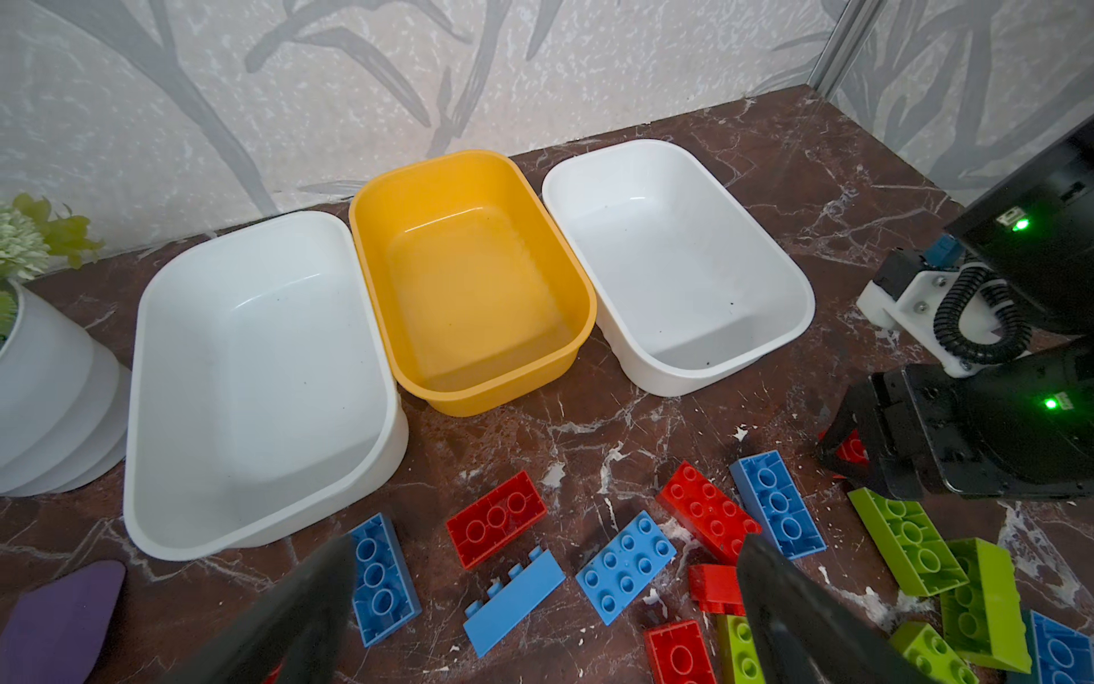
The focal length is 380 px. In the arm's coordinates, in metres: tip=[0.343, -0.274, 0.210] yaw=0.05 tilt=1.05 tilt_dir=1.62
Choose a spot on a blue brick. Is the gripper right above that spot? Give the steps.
Blue brick: pixel (761, 476)
Where the gripper would land: (537, 593)
Gap right in the image ≈ 0.167 m
Gap up in the image ≈ 0.070 m
Image right, in the arm's axes = (cos(yaw), sin(yaw)) = (cos(0.05), sin(0.05)) = (0.999, 0.050)
Image up, in the arm's axes = (-sin(yaw), cos(yaw)) = (-0.050, 0.999)
Move = gap right × image right + gap up × image up = 0.167 × (0.999, 0.050) + 0.070 × (-0.050, 0.999) = (0.163, 0.078) m
Target = tip + move = (0.343, -0.274) + (0.163, 0.078) = (0.506, -0.196) m
Distance to move = √(0.163² + 0.078²) = 0.181 m
Lined up (within 0.02 m)? 0.181 ≥ 0.02, so no
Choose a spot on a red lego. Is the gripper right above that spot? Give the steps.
Red lego: pixel (510, 509)
Where the gripper would land: (537, 593)
Gap right in the image ≈ -0.020 m
Gap up in the image ≈ 0.047 m
Image right, in the arm's axes = (cos(yaw), sin(yaw)) = (cos(0.05), sin(0.05)) = (0.999, 0.050)
Image up, in the arm's axes = (-sin(yaw), cos(yaw)) = (-0.050, 0.999)
Move = gap right × image right + gap up × image up = -0.020 × (0.999, 0.050) + 0.047 × (-0.050, 0.999) = (-0.022, 0.046) m
Target = tip + move = (0.343, -0.274) + (-0.022, 0.046) = (0.321, -0.228) m
Distance to move = √((-0.022)² + 0.046²) = 0.051 m
Lined up (within 0.02 m)? 0.051 ≥ 0.02, so no
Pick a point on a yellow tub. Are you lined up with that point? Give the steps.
Yellow tub: pixel (480, 288)
Where the gripper would land: (537, 593)
Gap right in the image ≈ -0.059 m
Gap up in the image ≈ 0.243 m
Image right, in the arm's axes = (cos(yaw), sin(yaw)) = (cos(0.05), sin(0.05)) = (0.999, 0.050)
Image up, in the arm's axes = (-sin(yaw), cos(yaw)) = (-0.050, 0.999)
Move = gap right × image right + gap up × image up = -0.059 × (0.999, 0.050) + 0.243 × (-0.050, 0.999) = (-0.071, 0.240) m
Target = tip + move = (0.343, -0.274) + (-0.071, 0.240) = (0.272, -0.034) m
Distance to move = √((-0.071)² + 0.240²) = 0.250 m
Lined up (within 0.02 m)? 0.250 ≥ 0.02, so no
